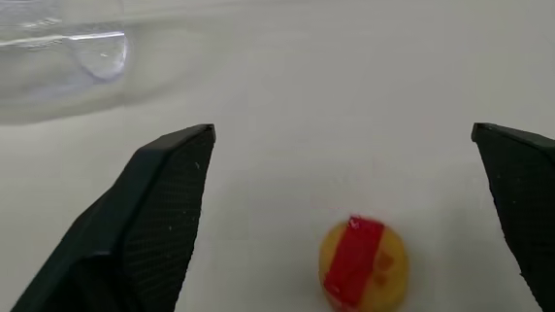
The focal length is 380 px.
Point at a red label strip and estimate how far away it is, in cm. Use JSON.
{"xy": [350, 270], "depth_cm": 11.4}
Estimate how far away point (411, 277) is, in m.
0.121
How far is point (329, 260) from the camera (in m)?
0.115
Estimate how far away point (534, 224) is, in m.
0.077
